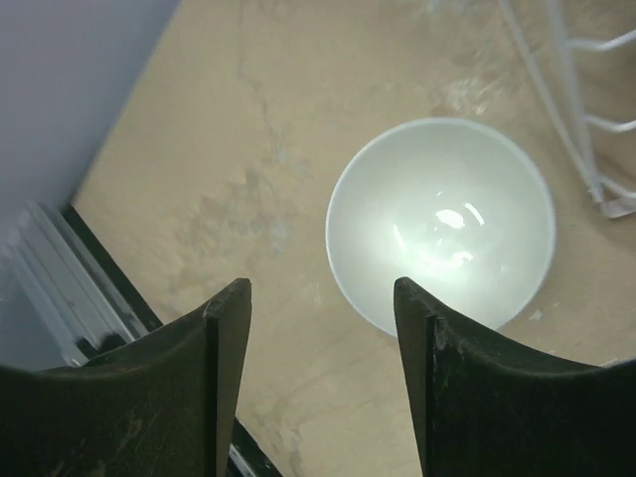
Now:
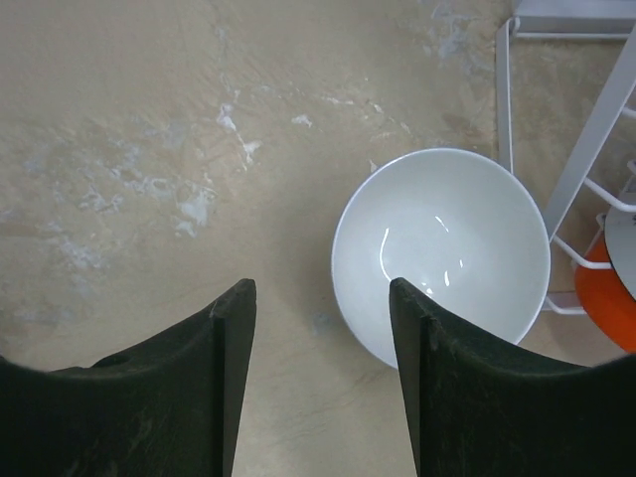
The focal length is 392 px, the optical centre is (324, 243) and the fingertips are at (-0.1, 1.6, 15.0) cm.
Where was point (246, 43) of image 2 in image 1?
[276, 93]
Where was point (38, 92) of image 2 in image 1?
[176, 192]
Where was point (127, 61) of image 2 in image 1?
[213, 147]
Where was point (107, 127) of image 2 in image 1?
[214, 196]
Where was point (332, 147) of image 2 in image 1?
[361, 137]
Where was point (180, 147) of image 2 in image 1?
[257, 189]
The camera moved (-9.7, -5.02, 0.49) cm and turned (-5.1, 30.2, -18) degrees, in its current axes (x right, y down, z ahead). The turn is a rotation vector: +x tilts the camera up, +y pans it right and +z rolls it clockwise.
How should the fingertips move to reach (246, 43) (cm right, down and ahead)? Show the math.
Same point in image 1: (276, 93)
Lens distortion: small
Corrected for the turn = (276, 93) rotated by (5.1, -30.2, 18) degrees = (99, -32)
Parallax in x = 99 - 246 = -147 px
Pixels from centre = 99 - 324 = -225 px
Depth = (focal length × move right - pixels from centre × move ahead) / parallax = (392 × (-9.7) - (-225) × 0.49) / (-147) = (-3802.4 - (-110.25)) / (-147) = -3692.15 / (-147) = 25.1 cm
Right of the camera ≈ -5.0 cm
Down from the camera ≈ -13.0 cm
From the fingertips = (right, down, depth) - fingertips = (-5.0, -13.0, 25.1) - (-0.1, 1.6, 15.0) = (-4.9, -14.6, 10.1) cm
Would the fingertips close on that exact spot? no
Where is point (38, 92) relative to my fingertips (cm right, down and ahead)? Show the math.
Same point in image 1: (176, 192)
Lens distortion: small
Corrected for the turn = (176, 192) rotated by (5.1, -30.2, 18) degrees = (-114, 15)
Parallax in x = -114 - 38 = -152 px
Pixels from centre = -114 - 324 = -438 px
Depth = (focal length × move right - pixels from centre × move ahead) / parallax = (392 × (-9.7) - (-438) × 0.49) / (-152) = (-3802.4 - (-214.62)) / (-152) = -3587.78 / (-152) = 23.6 cm
Right of the camera ≈ -17.6 cm
Down from the camera ≈ -9.2 cm
From the fingertips = (right, down, depth) - fingertips = (-17.6, -9.2, 23.6) - (-0.1, 1.6, 15.0) = (-17.5, -10.8, 8.6) cm
Would the fingertips close on that exact spot? no
